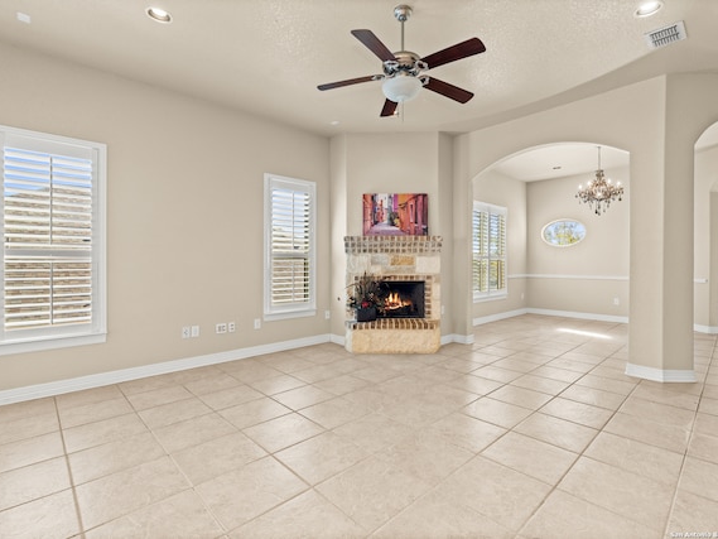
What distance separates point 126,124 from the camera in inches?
156

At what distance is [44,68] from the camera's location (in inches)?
139

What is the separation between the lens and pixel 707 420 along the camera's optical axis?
2763 millimetres

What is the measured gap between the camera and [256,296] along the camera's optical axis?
5.00 metres

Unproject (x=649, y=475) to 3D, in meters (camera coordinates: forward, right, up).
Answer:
(2.07, 1.69, -1.20)

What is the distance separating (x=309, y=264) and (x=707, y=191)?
6.63m

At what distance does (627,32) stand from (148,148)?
466 centimetres

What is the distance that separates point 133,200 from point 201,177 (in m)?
0.79

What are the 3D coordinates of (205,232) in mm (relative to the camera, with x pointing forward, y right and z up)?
(4528, -1848, 442)

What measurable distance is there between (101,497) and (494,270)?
7424mm

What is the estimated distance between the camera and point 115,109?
3.89 meters

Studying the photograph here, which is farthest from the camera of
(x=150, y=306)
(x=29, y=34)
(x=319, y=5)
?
(x=150, y=306)

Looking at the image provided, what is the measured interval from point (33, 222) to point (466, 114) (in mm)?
4768

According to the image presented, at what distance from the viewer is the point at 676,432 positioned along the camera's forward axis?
102 inches

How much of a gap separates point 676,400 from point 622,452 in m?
1.40

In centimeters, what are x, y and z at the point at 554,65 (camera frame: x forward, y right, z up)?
(344, 187, 195)

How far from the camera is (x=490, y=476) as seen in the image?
6.93 feet

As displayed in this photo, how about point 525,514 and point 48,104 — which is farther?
point 48,104

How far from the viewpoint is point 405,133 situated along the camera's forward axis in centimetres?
542

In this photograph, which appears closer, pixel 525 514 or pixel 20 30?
pixel 525 514

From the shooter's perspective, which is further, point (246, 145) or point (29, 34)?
point (246, 145)

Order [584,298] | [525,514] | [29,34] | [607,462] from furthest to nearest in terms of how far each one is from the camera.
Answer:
[584,298], [29,34], [607,462], [525,514]

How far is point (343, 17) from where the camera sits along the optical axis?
2.84 m
